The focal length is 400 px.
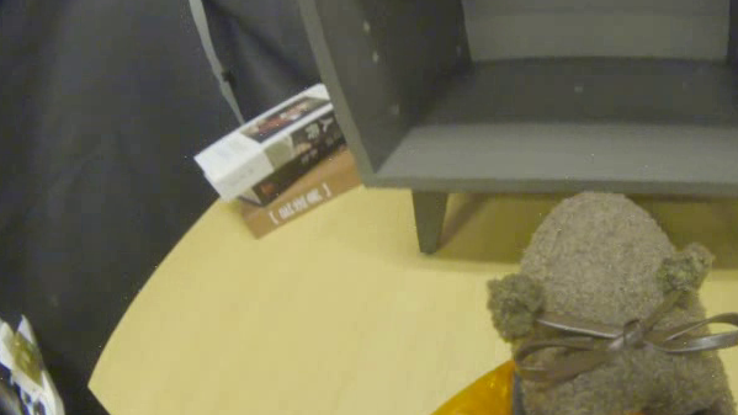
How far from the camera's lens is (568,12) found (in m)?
0.410

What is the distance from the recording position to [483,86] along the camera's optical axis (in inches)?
16.87

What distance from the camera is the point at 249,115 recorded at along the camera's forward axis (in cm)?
106.8

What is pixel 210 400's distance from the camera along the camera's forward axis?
350 mm

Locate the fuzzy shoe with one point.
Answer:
[608, 302]

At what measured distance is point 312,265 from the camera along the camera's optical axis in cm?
47.2

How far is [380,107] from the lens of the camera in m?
0.337

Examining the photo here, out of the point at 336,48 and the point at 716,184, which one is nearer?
the point at 716,184

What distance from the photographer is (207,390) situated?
0.363 metres

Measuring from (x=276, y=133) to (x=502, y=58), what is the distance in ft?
1.079

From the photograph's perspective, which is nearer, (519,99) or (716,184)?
(716,184)

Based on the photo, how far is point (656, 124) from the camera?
0.865ft

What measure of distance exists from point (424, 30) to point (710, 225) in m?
0.393

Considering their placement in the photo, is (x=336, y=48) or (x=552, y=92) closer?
(x=336, y=48)

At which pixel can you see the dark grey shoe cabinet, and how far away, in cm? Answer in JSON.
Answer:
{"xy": [577, 160], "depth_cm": 26.0}

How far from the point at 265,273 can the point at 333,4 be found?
0.355m

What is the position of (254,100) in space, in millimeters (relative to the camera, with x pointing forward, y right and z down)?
(1021, -326, -313)

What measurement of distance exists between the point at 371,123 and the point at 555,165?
0.153 m

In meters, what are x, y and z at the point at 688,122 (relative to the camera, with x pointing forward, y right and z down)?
(0.252, 0.257, -0.088)
